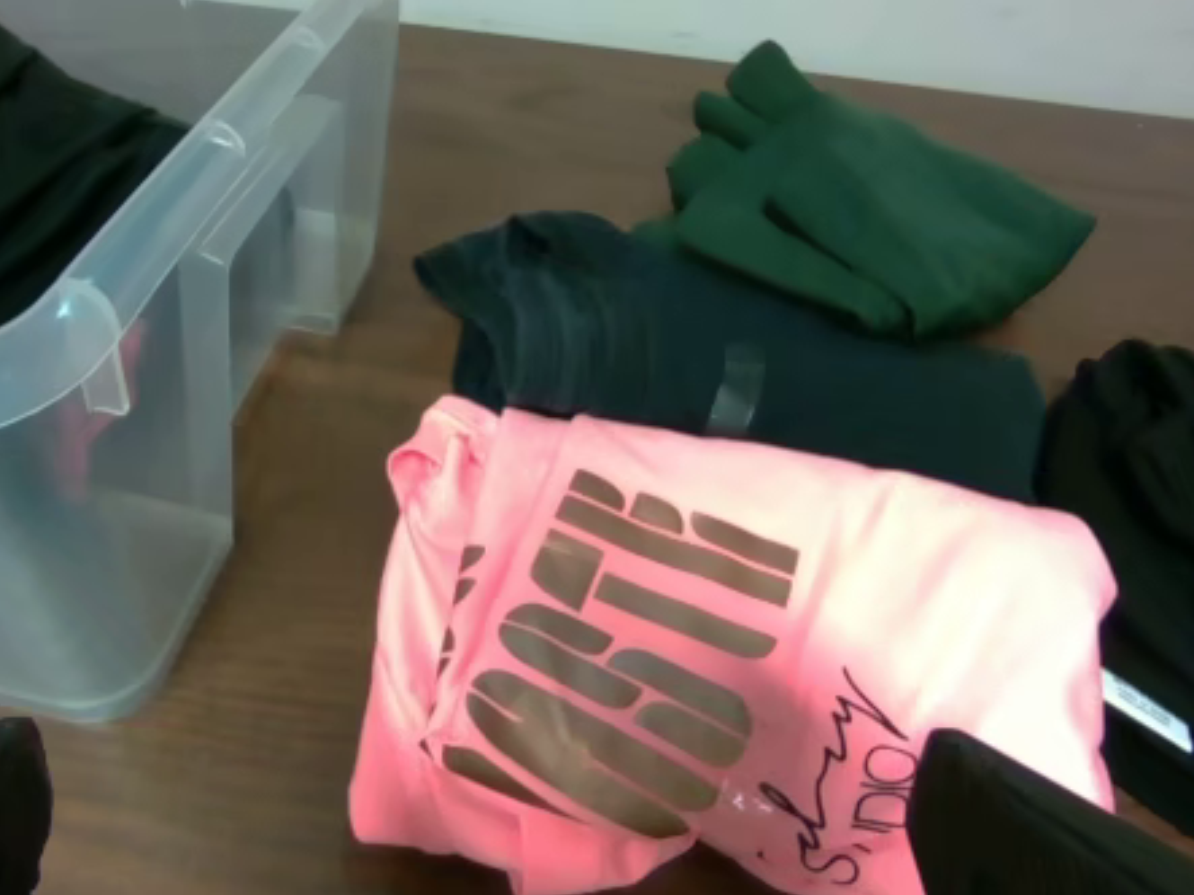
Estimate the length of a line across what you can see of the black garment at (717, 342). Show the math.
Actual span ≈ 20.8 cm
Opposite edges: (433, 293), (1041, 398)
Span in the image = √((1041 - 433)² + (398 - 293)²) = 617 px
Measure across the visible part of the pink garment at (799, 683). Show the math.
Actual span ≈ 16.6 cm
Opposite edges: (377, 634), (1100, 718)
Span in the image = √((1100 - 377)² + (718 - 634)²) = 728 px
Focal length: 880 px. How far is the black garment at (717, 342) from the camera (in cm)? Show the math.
Depth = focal length · actual span / span in the image = 880 · 20.8 / 617 = 29.7 cm
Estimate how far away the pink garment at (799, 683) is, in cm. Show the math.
Depth = focal length · actual span / span in the image = 880 · 16.6 / 728 = 20.1 cm
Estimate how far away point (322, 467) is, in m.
0.296
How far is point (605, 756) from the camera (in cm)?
19.0
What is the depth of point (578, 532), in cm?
22.3
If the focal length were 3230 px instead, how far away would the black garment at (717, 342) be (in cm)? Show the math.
Depth = focal length · actual span / span in the image = 3230 · 20.8 / 617 = 108.9 cm
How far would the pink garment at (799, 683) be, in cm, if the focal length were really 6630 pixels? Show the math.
Depth = focal length · actual span / span in the image = 6630 · 16.6 / 728 = 151.2 cm
